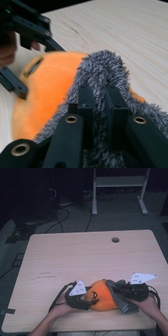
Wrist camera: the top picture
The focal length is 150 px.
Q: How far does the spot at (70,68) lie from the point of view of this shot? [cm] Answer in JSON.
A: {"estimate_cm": 14.1}
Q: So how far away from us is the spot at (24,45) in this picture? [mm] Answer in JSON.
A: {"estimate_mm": 219}
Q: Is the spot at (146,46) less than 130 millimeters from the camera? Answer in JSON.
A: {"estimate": false}
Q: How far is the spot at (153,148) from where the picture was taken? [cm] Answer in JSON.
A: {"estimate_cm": 5.1}
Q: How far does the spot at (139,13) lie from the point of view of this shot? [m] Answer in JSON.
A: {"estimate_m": 0.458}
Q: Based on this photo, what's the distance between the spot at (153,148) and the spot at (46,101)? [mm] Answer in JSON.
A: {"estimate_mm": 102}
